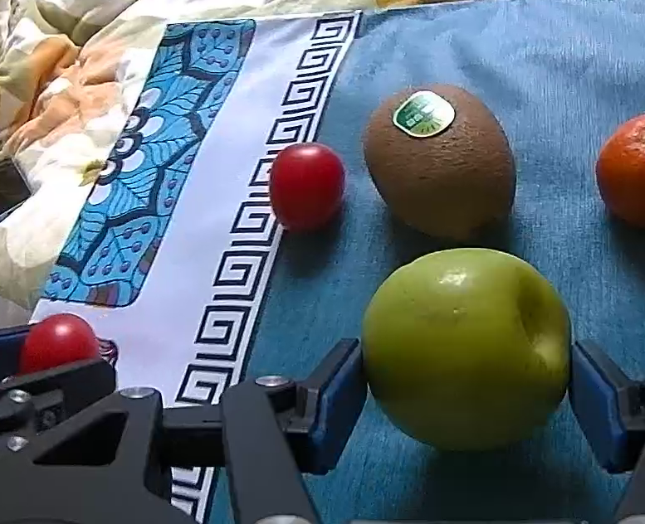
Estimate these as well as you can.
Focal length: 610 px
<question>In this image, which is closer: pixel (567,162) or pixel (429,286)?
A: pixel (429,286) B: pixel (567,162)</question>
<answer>A</answer>
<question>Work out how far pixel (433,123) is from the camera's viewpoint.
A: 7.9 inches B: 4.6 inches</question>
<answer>A</answer>
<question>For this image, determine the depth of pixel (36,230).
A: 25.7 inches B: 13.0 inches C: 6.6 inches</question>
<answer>A</answer>
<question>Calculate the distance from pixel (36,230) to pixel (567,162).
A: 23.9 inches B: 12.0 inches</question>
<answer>A</answer>
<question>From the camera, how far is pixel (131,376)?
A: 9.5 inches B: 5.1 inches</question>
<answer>A</answer>
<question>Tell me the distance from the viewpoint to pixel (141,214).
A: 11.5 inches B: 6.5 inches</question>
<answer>A</answer>
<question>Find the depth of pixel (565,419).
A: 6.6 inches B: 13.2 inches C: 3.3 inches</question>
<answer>A</answer>
